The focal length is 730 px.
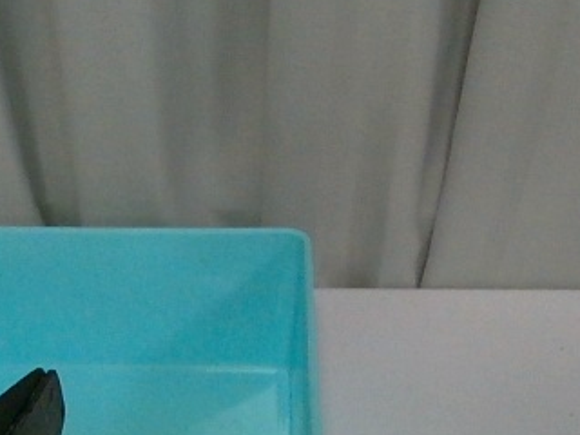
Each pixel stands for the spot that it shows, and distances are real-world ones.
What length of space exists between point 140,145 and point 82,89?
0.050 m

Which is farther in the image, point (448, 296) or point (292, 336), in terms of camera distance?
point (448, 296)

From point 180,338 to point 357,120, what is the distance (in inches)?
7.02

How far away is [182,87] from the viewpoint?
45.3 cm

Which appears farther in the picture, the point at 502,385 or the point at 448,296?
the point at 448,296

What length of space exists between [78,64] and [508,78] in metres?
0.262

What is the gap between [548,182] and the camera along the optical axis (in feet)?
1.620

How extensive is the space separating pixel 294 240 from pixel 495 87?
0.157 metres

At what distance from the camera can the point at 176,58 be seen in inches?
17.36

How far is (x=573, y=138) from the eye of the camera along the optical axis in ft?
1.551

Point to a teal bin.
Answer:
(62, 303)

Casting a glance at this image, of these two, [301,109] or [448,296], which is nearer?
[301,109]

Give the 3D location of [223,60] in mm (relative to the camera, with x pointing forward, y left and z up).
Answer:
(449, 41, 97)

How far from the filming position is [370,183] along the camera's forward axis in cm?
49.1

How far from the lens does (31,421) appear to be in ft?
0.289

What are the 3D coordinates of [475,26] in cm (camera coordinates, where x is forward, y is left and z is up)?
(42.3, -10.8, 11.1)

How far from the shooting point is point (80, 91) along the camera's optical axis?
1.472ft

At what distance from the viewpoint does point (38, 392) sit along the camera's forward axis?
0.092m
